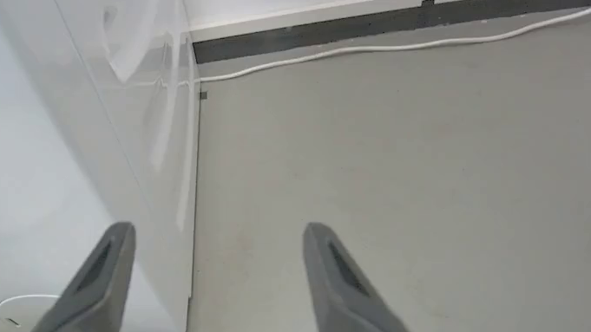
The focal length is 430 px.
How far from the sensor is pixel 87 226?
0.860ft

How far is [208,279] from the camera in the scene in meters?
0.497

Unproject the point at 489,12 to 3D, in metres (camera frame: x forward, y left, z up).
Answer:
(0.793, -0.310, 0.248)

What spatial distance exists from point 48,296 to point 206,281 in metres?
0.203

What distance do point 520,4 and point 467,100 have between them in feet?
0.747

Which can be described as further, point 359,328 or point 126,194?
point 126,194

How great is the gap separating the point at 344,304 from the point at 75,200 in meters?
0.213

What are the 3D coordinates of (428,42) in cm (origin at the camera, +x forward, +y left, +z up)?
(77.2, -21.0, 20.0)

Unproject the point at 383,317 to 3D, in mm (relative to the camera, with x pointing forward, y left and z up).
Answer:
(82, -16, -29)

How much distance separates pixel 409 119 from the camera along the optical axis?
0.668 metres

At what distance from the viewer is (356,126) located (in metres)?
0.665

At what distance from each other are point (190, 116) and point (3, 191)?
1.292 feet

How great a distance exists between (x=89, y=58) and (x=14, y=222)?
120mm

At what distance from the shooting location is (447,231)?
1.768 feet

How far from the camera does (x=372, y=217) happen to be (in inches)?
21.89

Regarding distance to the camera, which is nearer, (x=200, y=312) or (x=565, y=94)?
(x=200, y=312)

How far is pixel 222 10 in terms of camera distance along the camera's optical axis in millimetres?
732

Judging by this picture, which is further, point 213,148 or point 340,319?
point 213,148

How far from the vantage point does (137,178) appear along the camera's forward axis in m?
0.317

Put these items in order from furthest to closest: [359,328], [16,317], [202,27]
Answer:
[202,27]
[16,317]
[359,328]

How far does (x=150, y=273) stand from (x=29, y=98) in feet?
0.609

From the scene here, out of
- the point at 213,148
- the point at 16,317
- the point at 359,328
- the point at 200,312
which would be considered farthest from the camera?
the point at 213,148

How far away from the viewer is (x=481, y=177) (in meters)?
0.592
